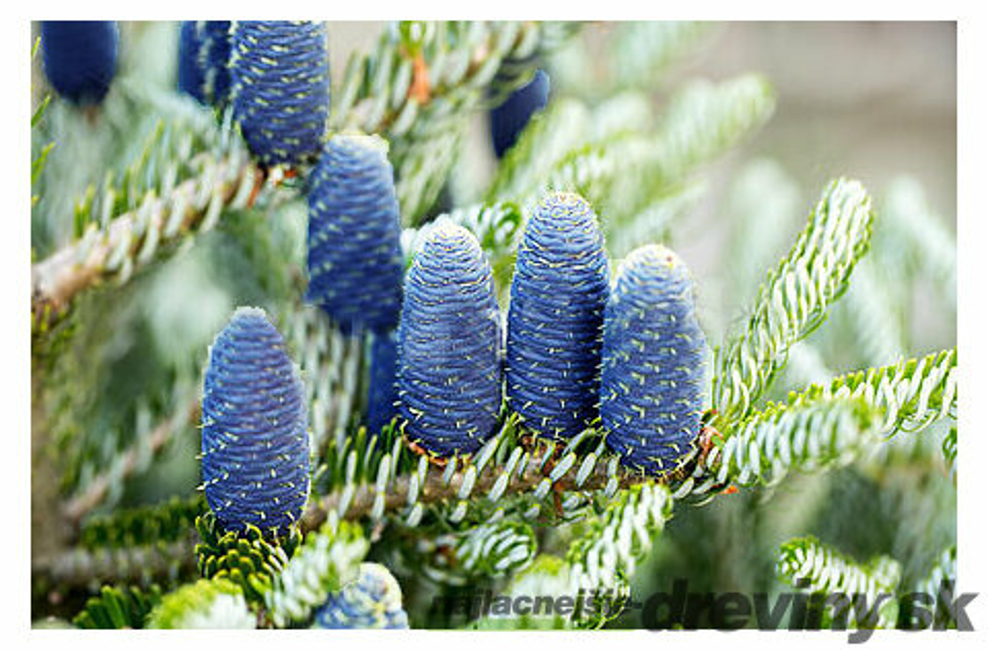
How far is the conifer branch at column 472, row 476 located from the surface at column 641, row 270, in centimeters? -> 6.8cm
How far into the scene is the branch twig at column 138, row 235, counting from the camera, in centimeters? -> 39.0cm
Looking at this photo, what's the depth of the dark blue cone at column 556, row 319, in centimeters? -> 34.7cm
